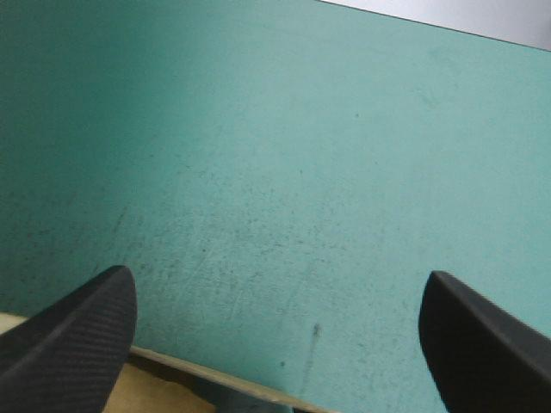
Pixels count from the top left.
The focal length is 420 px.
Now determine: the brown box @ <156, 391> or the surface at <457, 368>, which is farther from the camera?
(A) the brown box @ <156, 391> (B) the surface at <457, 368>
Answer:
(A)
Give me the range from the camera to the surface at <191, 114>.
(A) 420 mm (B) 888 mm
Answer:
(A)
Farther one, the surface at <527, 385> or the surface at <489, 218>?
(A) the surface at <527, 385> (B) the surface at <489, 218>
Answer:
(B)
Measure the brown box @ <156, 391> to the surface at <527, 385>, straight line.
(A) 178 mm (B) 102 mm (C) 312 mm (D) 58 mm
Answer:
(C)
